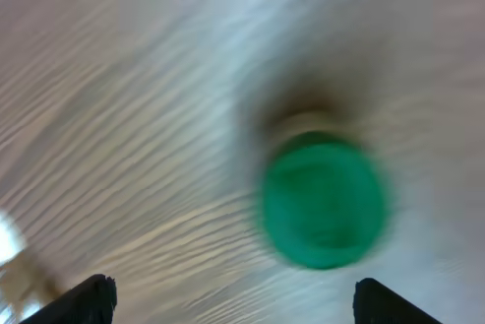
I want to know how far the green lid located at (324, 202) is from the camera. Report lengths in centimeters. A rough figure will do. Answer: approximately 16 centimeters
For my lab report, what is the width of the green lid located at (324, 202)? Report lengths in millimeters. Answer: approximately 67 millimeters
